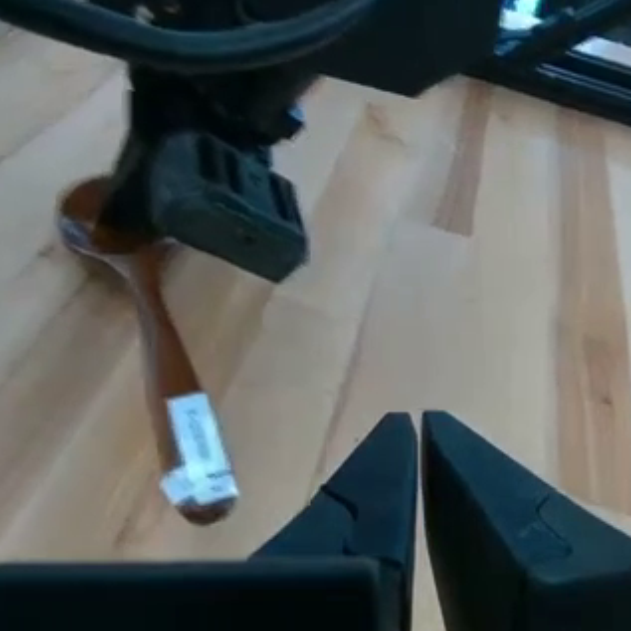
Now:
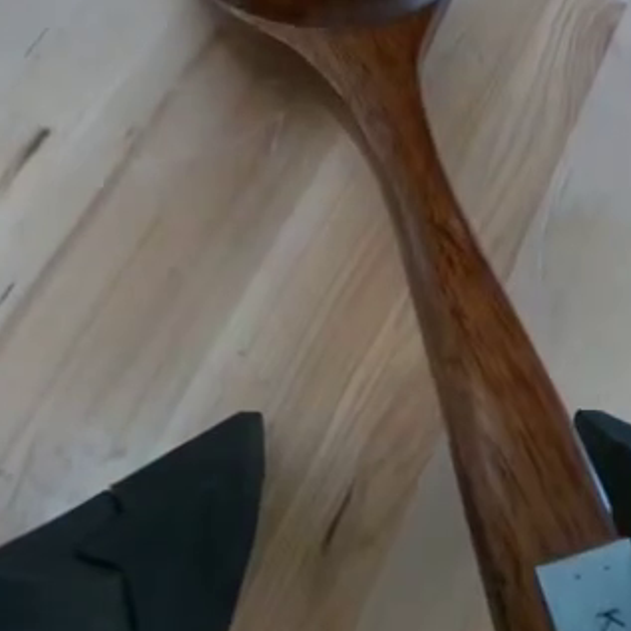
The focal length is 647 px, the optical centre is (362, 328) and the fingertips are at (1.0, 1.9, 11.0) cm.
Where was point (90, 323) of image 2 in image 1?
out of view
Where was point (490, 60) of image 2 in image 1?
[213, 304]
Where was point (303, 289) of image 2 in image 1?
[107, 424]
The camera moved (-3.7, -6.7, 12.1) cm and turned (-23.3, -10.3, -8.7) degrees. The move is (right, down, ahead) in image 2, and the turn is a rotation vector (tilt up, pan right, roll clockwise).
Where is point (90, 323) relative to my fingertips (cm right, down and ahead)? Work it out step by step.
Match in image 1: out of view, so can't triangulate
Estimated depth ≈ 11.4 cm
Right of the camera = (x - centre x) · depth / focal length = (90 - 362) · 11.4 / 647 = -4.8 cm
Down from the camera = (y - centre y) · depth / focal length = (323 - 328) · 11.4 / 647 = -0.1 cm
From the fingertips = (right, down, depth) - fingertips = (-4.8, -0.1, 11.4) - (1.0, 1.9, 11.0) = (-5.8, -2.0, 0.4) cm
Between the fingers? no
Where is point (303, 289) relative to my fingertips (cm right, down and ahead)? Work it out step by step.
Match in image 1: (107, 424)
Lens distortion: small
With the camera's turn undone = (107, 424) rotated by (23.3, 10.3, 8.7) degrees = (237, 128)
Shift in y = 128 - 289 = -161 px
Pixels from centre = 128 - 328 = -200 px
Depth = (focal length · move down - pixels from centre · move ahead) / shift = (647 · (-6.7) - (-200) · 12.1) / (-161) = (-4334.9 - (-2420)) / (-161) = -1914.9 / (-161) = 11.9 cm
Right of the camera = (x - centre x) · depth / focal length = (303 - 362) · 11.9 / 647 = -1.1 cm
Down from the camera = (y - centre y) · depth / focal length = (289 - 328) · 11.9 / 647 = -0.7 cm
From the fingertips = (right, down, depth) - fingertips = (-1.1, -0.7, 11.9) - (1.0, 1.9, 11.0) = (-2.1, -2.6, 0.9) cm
Between the fingers? no
